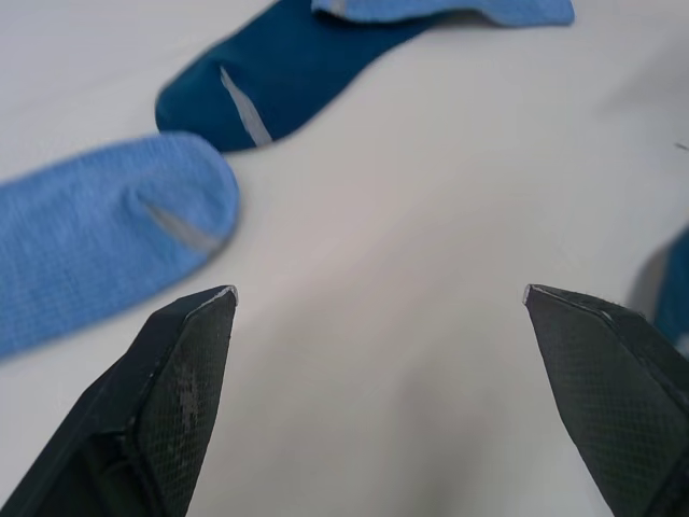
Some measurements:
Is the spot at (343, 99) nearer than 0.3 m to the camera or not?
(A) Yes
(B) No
(A) Yes
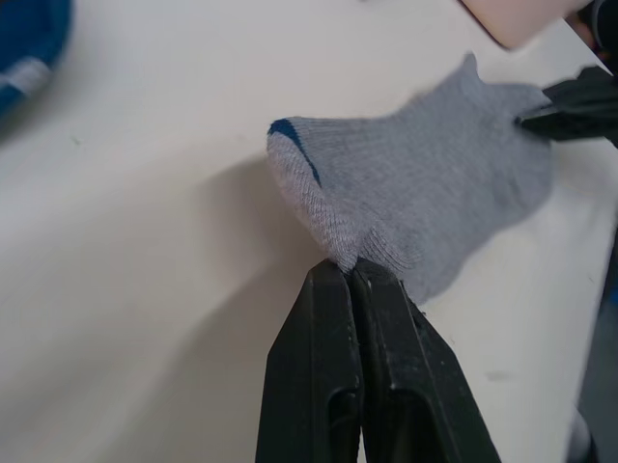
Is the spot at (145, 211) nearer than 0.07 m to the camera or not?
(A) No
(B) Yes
(A) No
